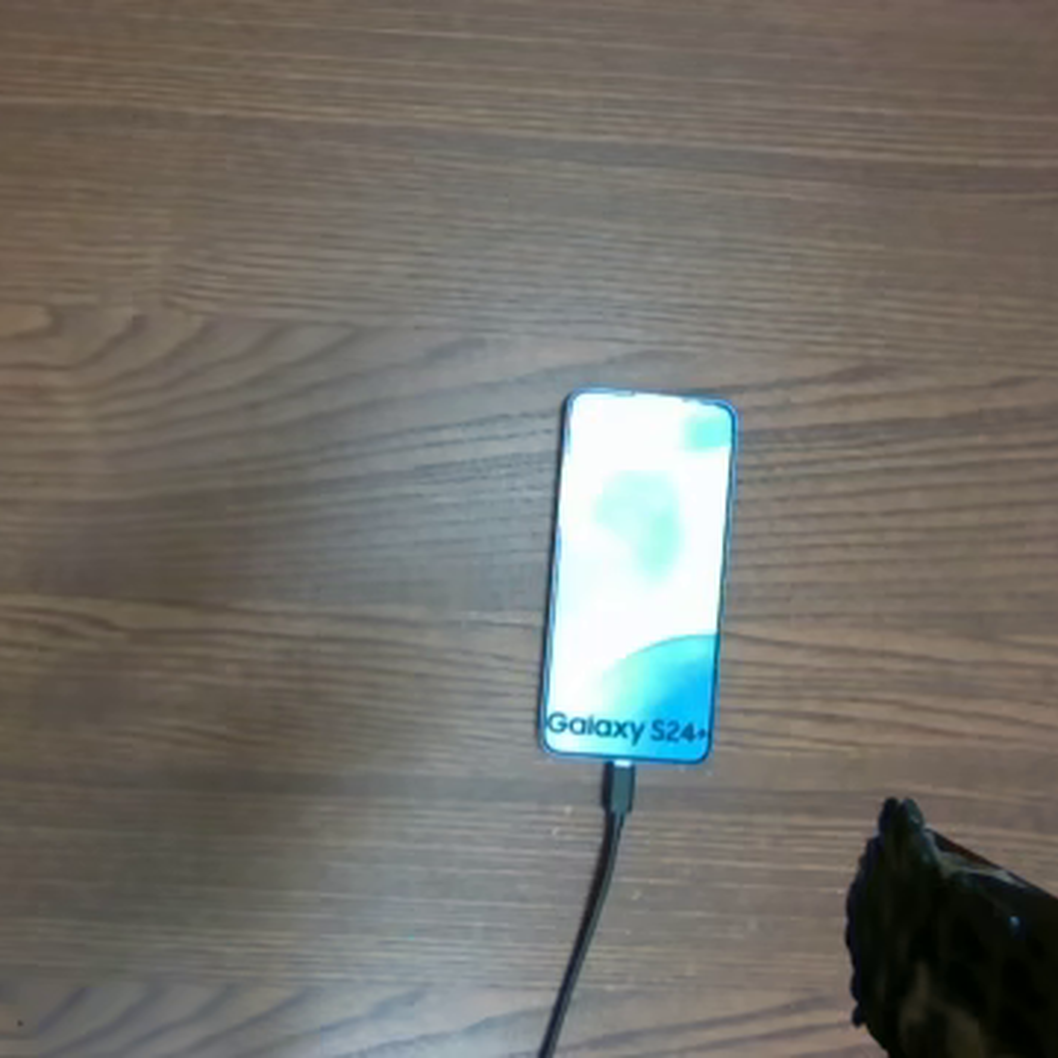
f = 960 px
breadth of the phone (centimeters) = 7.5
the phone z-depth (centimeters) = 41.3
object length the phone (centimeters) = 15.8
